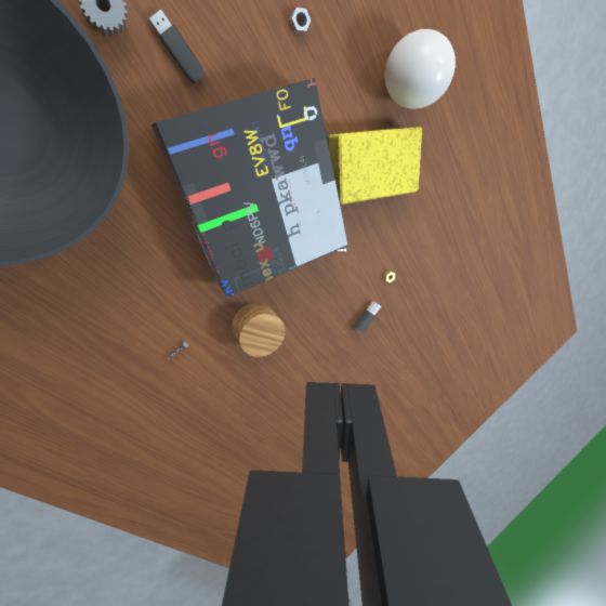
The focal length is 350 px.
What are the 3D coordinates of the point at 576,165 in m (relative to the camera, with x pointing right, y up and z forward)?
(1.529, 0.772, 1.986)

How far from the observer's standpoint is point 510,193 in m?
0.524

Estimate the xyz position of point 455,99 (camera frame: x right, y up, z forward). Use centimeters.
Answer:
(18.2, 24.4, 42.5)

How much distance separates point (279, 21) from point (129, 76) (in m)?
0.142

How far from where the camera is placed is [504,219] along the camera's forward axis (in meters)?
0.540

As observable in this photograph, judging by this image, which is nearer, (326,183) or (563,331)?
(326,183)

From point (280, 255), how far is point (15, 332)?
253mm

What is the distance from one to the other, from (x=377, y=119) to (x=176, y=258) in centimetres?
26.5

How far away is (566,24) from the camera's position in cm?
159.7

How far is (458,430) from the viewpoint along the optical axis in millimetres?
716

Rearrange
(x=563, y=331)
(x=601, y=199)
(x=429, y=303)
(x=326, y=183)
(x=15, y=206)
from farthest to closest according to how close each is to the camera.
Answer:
(x=601, y=199) > (x=563, y=331) > (x=429, y=303) > (x=326, y=183) > (x=15, y=206)

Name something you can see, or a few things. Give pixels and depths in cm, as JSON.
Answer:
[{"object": "ball", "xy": [420, 68], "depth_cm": 32.9}, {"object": "gear", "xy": [105, 20], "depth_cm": 25.6}, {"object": "bolt", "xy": [184, 345], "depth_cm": 39.0}, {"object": "USB stick", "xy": [176, 47], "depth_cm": 28.8}, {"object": "sponge", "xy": [376, 162], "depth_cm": 37.8}, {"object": "nut", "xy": [304, 17], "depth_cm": 32.2}]

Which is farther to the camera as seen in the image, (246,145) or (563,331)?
(563,331)

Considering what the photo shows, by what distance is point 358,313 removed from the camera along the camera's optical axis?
1.601 ft

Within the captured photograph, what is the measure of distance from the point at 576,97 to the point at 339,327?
215.2 centimetres

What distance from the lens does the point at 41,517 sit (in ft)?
4.671

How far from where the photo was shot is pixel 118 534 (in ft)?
5.295

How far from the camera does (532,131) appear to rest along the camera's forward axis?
1.631ft
